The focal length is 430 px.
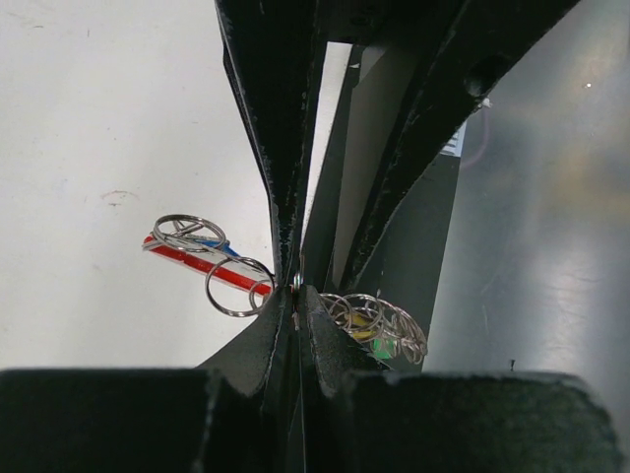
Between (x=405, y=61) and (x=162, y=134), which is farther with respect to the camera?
(x=162, y=134)

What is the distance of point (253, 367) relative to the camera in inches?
3.06

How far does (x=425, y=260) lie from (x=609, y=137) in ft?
0.967

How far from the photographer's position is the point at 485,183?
0.530 metres

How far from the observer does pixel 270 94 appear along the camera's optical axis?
0.087 m

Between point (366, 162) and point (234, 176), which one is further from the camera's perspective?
point (234, 176)

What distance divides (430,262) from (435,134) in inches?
16.67

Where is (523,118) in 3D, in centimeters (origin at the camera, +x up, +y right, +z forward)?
(15.0, 26.6, 55.0)

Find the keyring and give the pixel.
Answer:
[211, 267]

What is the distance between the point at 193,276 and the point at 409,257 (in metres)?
0.252

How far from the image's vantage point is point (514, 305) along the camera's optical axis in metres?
0.498

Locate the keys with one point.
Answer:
(375, 325)

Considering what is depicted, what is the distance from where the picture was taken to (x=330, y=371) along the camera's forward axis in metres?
0.075

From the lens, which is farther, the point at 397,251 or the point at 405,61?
the point at 397,251

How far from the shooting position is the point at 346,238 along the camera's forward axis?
0.126 metres

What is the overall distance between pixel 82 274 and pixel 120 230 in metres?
0.066

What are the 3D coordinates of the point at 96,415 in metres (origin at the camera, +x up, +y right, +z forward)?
(-0.013, -0.016, 0.031)

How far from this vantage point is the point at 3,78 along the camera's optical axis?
1.748 feet

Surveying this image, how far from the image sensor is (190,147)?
523 millimetres
